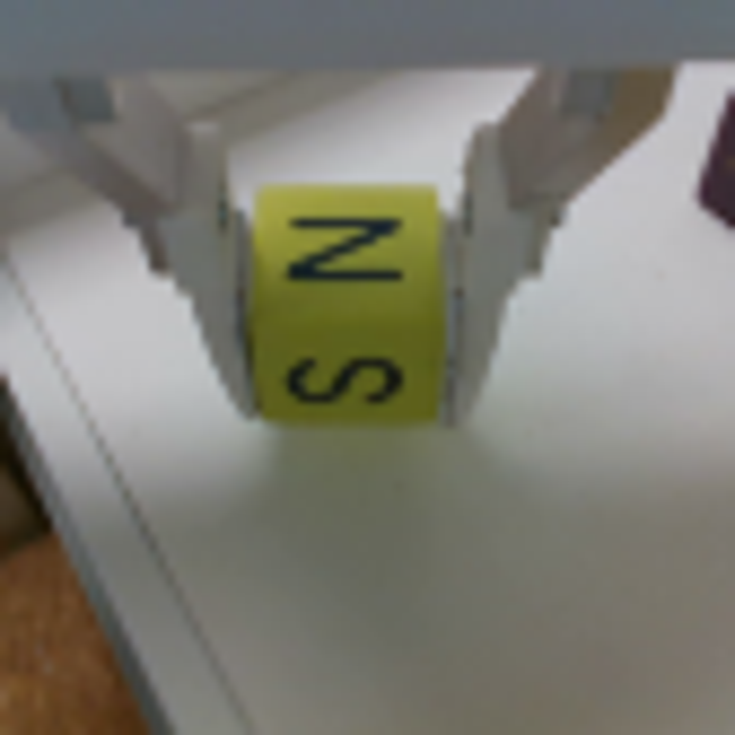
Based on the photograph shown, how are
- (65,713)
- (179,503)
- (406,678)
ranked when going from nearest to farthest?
(406,678) < (179,503) < (65,713)

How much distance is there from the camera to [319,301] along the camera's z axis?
17.1 centimetres

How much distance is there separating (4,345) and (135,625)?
0.254 feet

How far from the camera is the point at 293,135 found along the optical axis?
25.0cm

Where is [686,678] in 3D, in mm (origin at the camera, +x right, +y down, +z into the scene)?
(56, 56, 168)

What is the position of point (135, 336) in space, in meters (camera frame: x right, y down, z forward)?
(-0.056, -0.007, 0.214)

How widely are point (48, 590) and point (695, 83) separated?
0.798ft

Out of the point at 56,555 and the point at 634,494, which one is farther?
the point at 56,555

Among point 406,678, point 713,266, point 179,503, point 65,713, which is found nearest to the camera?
point 406,678

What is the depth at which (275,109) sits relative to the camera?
0.255 metres

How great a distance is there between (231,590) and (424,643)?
0.127 feet

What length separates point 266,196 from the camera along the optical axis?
17.9 centimetres

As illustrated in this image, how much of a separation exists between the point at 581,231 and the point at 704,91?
6.3 centimetres

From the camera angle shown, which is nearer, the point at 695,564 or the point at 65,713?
the point at 695,564

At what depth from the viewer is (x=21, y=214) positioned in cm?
23.7

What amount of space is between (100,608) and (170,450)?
38 mm

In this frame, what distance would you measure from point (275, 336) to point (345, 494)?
39mm

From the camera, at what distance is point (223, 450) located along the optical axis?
0.197 m

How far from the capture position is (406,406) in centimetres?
19.1

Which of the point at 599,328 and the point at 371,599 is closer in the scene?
the point at 371,599

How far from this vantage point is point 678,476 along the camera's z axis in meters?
0.190

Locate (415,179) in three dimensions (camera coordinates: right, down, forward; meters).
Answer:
(0.010, -0.049, 0.239)

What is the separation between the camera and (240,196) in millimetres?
237
